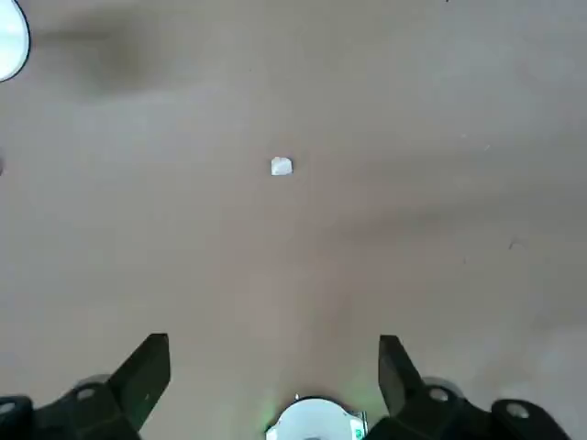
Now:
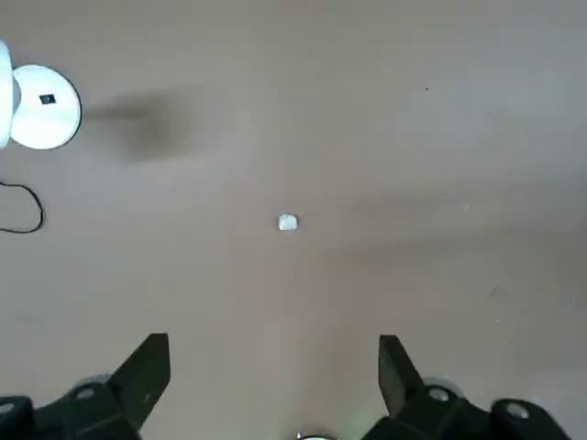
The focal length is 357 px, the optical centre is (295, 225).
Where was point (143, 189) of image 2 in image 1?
[111, 129]
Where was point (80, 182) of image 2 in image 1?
[37, 123]
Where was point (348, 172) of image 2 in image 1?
[351, 105]
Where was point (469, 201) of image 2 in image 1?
[491, 137]
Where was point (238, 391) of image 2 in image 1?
[231, 353]
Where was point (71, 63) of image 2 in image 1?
out of view
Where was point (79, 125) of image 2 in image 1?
[27, 51]
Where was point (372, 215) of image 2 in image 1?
[378, 156]
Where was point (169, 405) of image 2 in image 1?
hidden
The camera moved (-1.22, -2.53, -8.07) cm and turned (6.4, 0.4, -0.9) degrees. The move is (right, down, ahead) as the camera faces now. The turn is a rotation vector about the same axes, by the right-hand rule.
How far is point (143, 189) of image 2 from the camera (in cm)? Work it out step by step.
Same point in image 1: (111, 129)
Lens distortion: small
Without the rotation = (111, 129) rotated by (-6.4, -0.4, 0.9) degrees = (113, 168)
Parallax in x = 113 − 143 = -30 px
Pixels from centre = 113 − 295 = -182 px
Depth = (focal length × move right − pixels from centre × move ahead) / parallax = (357 × (-1.22) − (-182) × (-8.07)) / (-30) = (-435.54 − 1468.74) / (-30) = -1904.28 / (-30) = 63.5 cm
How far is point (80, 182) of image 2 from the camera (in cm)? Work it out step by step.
Same point in image 1: (37, 123)
Lens distortion: small
Without the rotation = (37, 123) rotated by (-6.4, -0.4, 0.9) degrees = (41, 161)
Parallax in x = 41 − 80 = -39 px
Pixels from centre = 41 − 295 = -254 px
Depth = (focal length × move right − pixels from centre × move ahead) / parallax = (357 × (-1.22) − (-254) × (-8.07)) / (-39) = (-435.54 − 2049.78) / (-39) = -2485.32 / (-39) = 63.7 cm
